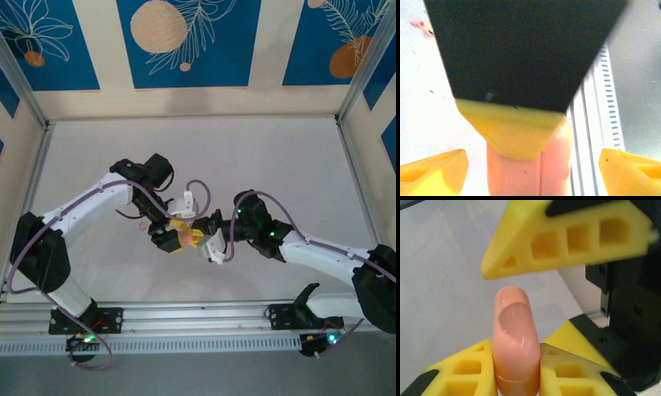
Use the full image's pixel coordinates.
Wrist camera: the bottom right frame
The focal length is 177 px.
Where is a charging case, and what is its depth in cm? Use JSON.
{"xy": [513, 328], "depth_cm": 7.5}
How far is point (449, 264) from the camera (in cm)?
27.8
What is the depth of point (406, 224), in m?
0.240
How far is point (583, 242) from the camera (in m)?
0.061
